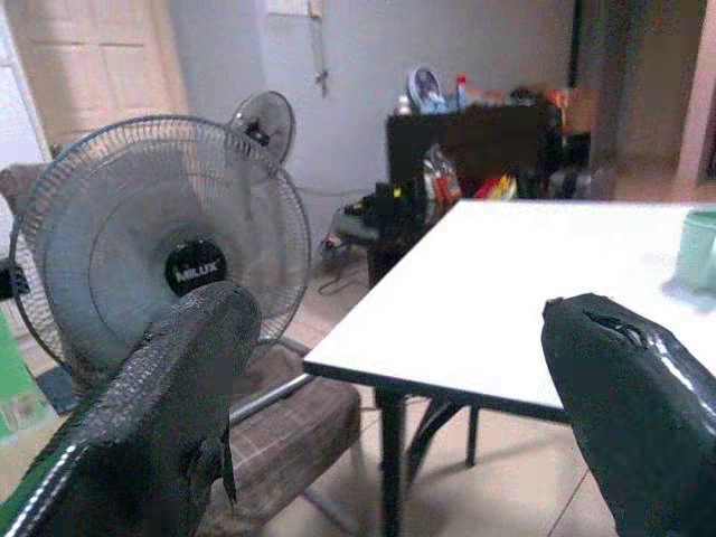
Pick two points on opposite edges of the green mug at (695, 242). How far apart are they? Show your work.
True span ≈ 8.9 cm
Endpoints: (695, 210), (695, 289)
Span in the image = 289 - 210 = 79 px
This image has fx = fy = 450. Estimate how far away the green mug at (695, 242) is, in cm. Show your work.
Depth = focal length * true span / span in the image = 450 * 8.9 / 79 = 50.7 cm
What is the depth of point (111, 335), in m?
0.644
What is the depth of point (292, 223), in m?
0.795
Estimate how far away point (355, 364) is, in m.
0.441
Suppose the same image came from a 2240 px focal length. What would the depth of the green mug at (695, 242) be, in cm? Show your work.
Depth = focal length * true span / span in the image = 2240 * 8.9 / 79 = 252.4 cm
